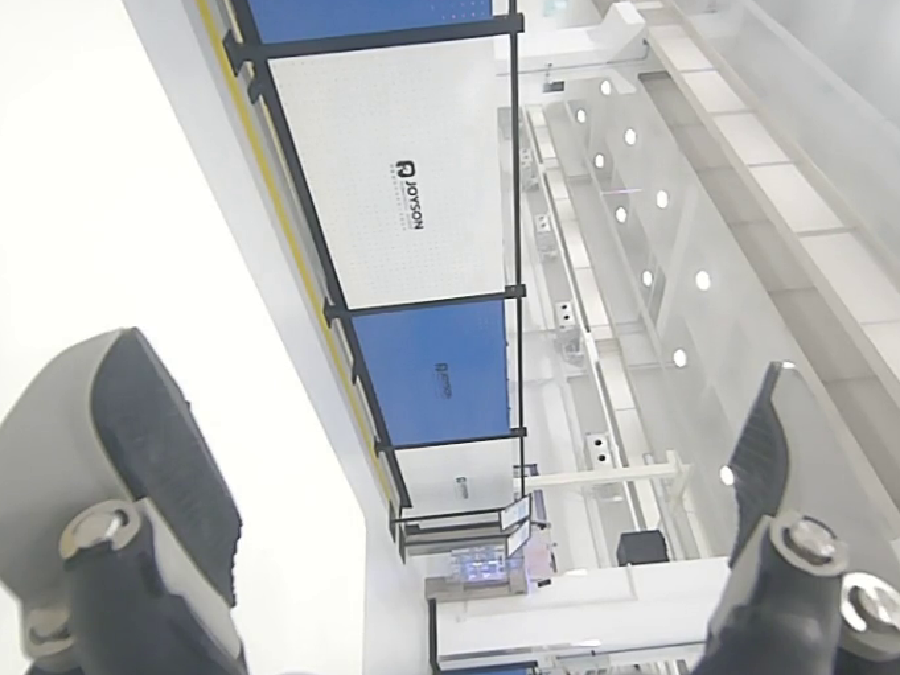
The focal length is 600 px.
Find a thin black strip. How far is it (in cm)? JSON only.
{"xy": [494, 25], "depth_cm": 210.2}
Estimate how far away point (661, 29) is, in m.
5.277
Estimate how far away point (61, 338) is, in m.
0.299
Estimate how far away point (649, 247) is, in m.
6.395
